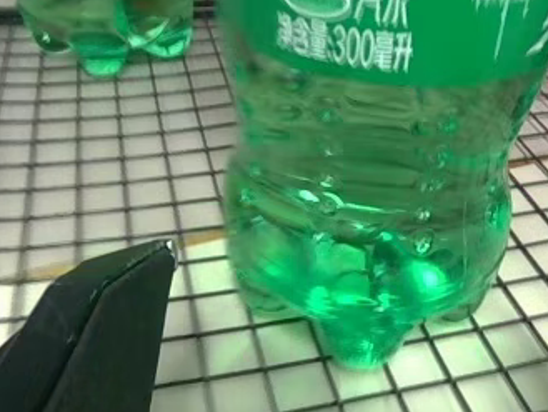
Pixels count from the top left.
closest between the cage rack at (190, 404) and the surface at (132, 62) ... the cage rack at (190, 404)
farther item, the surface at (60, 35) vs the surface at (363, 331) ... the surface at (60, 35)
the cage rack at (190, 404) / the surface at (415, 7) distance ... 91 millimetres
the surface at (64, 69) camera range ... 254 millimetres
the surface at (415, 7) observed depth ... 84 millimetres
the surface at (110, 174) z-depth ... 201 millimetres
